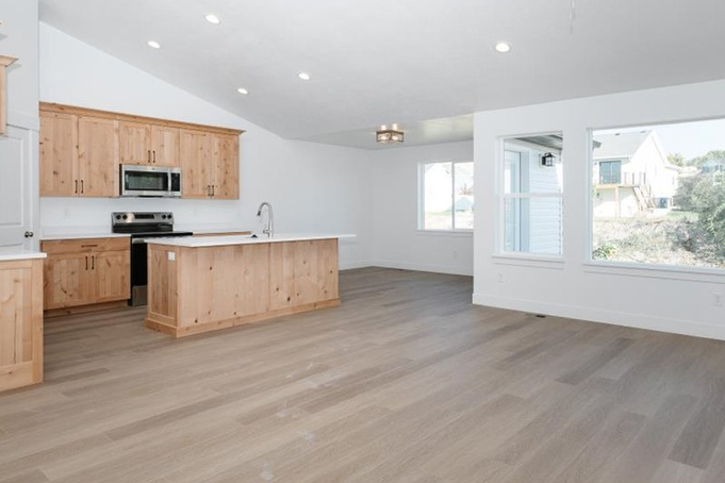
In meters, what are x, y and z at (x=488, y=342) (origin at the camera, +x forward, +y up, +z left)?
(4.58, -0.97, -1.23)

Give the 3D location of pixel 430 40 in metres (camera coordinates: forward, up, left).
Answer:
(4.77, 2.01, -0.70)

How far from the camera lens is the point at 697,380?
3375 mm

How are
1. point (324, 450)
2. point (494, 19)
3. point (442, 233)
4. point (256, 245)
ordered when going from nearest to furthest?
point (324, 450), point (494, 19), point (256, 245), point (442, 233)

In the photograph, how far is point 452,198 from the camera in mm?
9405

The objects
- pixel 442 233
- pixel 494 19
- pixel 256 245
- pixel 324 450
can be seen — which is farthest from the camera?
pixel 442 233

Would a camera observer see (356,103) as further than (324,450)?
Yes

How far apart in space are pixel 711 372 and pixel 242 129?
7.49 meters

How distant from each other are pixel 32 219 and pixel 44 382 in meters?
2.67

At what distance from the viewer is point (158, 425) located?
3094 mm

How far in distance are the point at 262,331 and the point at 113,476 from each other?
278 centimetres

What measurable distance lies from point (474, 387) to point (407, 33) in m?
3.40

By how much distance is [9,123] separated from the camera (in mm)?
5499

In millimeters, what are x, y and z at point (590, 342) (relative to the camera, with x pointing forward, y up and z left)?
(4456, -971, -2212)

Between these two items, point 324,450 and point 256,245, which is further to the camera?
point 256,245

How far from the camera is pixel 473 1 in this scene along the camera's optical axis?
3964 millimetres

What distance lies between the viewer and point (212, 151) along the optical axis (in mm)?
7965

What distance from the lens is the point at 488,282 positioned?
6.34 m

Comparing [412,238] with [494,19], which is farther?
[412,238]

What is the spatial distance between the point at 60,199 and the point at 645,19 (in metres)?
7.15

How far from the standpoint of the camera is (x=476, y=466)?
2.40 m

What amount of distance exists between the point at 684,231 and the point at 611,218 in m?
0.76

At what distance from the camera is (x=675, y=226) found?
15.7 ft
